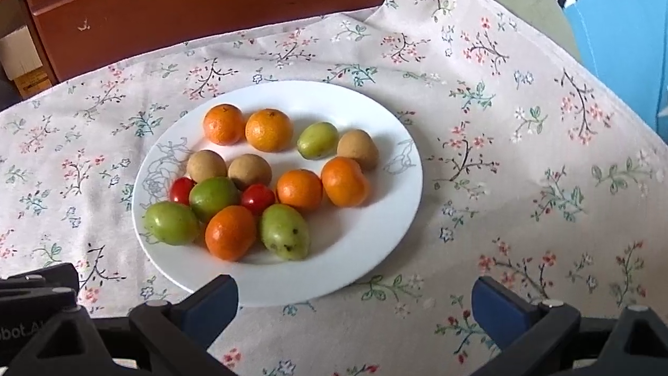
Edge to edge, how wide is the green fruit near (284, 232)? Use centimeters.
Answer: 2.9 centimeters
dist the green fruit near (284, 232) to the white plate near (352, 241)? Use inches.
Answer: 1.7 inches
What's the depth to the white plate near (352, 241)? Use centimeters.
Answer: 23.7 centimeters
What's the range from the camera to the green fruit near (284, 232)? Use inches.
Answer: 8.6 inches
